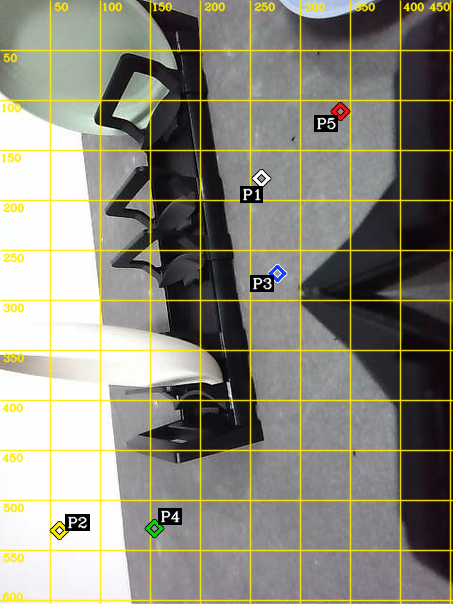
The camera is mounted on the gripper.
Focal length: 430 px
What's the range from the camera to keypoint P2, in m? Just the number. 0.632
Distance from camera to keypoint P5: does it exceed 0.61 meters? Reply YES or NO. NO.
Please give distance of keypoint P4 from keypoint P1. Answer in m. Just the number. 0.468
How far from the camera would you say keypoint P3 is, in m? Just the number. 0.327
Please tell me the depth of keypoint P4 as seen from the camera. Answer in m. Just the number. 0.560
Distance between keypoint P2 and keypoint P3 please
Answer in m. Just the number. 0.553
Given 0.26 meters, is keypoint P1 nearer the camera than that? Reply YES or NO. NO.
